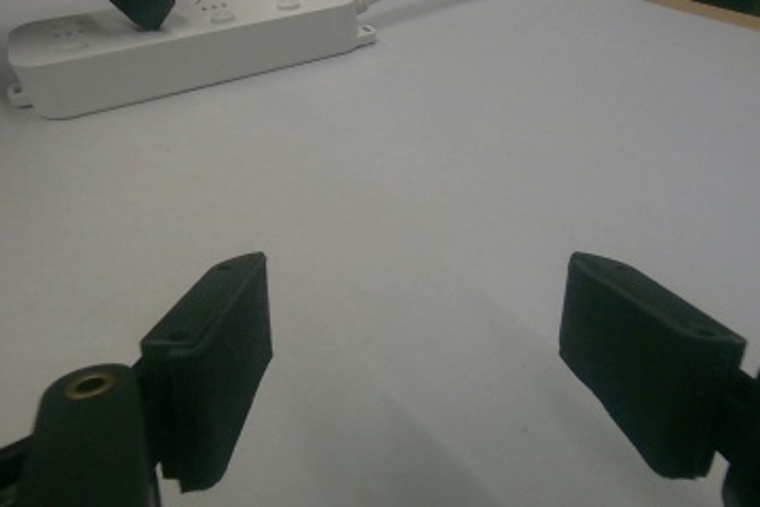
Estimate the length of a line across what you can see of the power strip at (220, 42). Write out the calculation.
True size ≈ 19.6 cm
Edges: (18, 75), (358, 21)
Size in pixels = √((358 − 18)² + (75 − 21)²) = 344 px
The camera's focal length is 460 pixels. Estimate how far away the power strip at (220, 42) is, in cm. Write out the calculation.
Distance from the camera = focal length × true size ÷ size in pixels = 460 × 19.6 ÷ 344 = 26.2 cm
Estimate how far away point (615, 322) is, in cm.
8.3
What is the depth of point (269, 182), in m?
0.22
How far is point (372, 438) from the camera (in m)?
0.13
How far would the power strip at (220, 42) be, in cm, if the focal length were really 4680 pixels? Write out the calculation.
Distance from the camera = focal length × true size ÷ size in pixels = 4680 × 19.6 ÷ 344 = 266.7 cm
